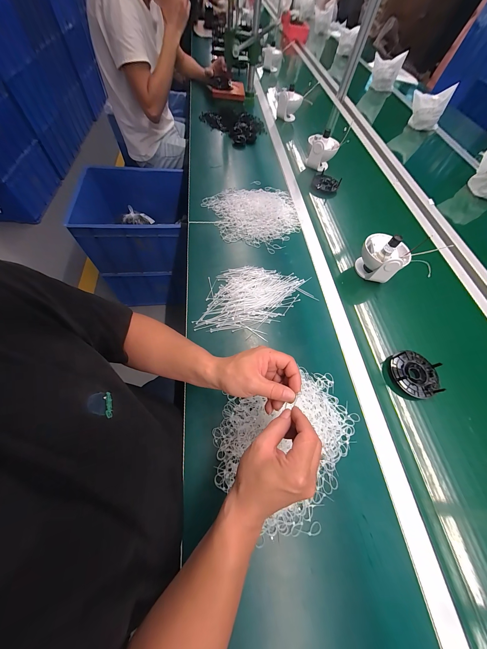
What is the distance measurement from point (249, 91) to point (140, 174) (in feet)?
2.186

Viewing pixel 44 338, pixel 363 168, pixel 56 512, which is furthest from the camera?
pixel 363 168

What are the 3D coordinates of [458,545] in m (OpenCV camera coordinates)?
(0.340, 0.350, 0.342)

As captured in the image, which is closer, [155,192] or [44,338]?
[44,338]

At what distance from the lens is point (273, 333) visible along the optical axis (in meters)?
0.497

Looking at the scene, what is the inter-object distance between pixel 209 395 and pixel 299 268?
0.400 metres

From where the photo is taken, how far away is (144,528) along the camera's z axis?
0.835ft

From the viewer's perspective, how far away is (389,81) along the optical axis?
1.367 meters

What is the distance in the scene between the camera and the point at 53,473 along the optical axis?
0.570ft

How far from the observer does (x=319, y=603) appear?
0.997ft

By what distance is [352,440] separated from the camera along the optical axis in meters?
0.401

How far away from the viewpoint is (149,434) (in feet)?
0.951

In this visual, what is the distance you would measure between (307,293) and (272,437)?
0.388 meters

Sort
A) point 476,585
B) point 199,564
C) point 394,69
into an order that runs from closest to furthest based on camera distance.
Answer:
point 199,564, point 476,585, point 394,69

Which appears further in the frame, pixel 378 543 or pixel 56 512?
pixel 378 543

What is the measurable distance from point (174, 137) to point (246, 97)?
0.406m

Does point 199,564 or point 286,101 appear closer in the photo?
point 199,564

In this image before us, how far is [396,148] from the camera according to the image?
4.170 ft

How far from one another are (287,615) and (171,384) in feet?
1.414

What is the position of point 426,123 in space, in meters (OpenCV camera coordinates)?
(0.961, -1.056, 1.134)

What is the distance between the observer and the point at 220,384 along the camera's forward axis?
30.7cm

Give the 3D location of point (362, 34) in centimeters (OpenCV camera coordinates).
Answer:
(59.9, -146.6, 109.1)

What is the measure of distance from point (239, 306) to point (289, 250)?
248mm
